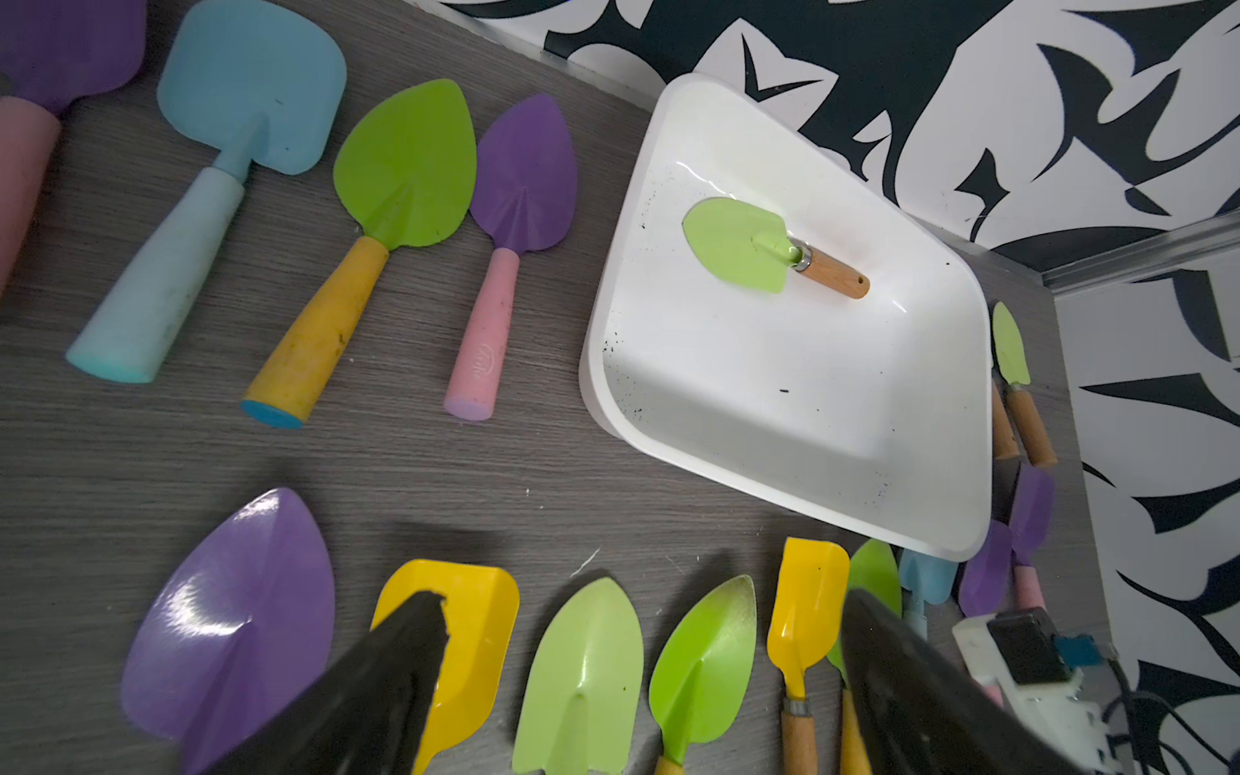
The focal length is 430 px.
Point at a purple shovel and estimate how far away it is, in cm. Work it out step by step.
Location: (523, 205)
Edges: (499, 379), (537, 95)
Size in the image = √((537 - 499)² + (379 - 95)²) = 287 px
Actual size ≈ 19.2 cm
Distance from the camera = focal length × actual size / size in the image = 430 × 19.2 / 287 = 28.8 cm
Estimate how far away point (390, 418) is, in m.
0.24
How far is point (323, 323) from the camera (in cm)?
21.1
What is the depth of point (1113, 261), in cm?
60.2
